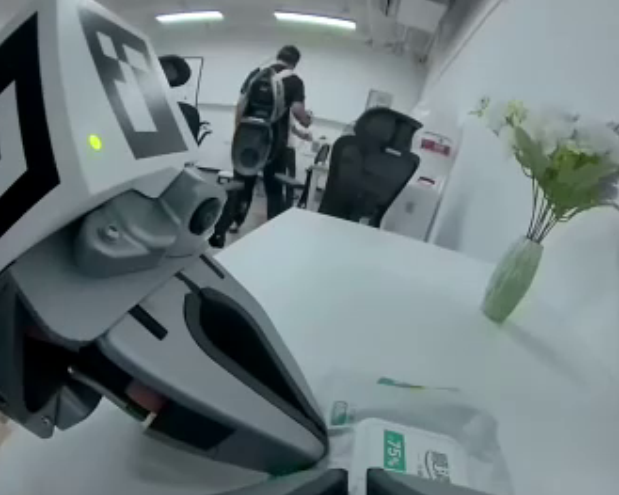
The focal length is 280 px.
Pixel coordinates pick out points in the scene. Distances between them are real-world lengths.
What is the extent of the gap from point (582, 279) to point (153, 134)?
64.1 centimetres

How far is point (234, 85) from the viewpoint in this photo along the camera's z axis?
4896 millimetres

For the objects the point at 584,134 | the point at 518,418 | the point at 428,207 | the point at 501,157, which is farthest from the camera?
the point at 428,207

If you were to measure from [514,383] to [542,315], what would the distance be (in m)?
0.289

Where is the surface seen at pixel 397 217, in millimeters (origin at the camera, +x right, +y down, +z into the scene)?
(576, -215, 1866)

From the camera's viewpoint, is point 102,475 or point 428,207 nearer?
point 102,475

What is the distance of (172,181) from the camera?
11.1cm

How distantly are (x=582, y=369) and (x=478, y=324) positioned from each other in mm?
175

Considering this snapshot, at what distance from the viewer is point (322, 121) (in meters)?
4.810

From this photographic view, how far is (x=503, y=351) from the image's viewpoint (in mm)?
288

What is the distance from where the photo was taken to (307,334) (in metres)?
0.265

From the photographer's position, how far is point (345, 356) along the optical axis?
0.791 ft

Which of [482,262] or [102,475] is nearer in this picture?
[102,475]

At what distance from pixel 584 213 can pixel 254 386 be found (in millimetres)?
688

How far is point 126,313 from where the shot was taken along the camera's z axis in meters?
0.082

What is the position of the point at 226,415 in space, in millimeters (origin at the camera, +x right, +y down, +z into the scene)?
(-30, 54, 83)

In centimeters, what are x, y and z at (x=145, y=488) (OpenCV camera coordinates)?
(-9.5, 12.1, 10.9)

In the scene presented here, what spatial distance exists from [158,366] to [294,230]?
0.516m

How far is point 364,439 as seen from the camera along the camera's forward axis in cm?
11.5

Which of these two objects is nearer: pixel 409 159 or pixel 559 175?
pixel 559 175

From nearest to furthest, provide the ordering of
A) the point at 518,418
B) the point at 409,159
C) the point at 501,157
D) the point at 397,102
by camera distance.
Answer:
the point at 518,418 < the point at 501,157 < the point at 409,159 < the point at 397,102

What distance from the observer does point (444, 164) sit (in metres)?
1.697

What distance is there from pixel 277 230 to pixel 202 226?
1.449 ft
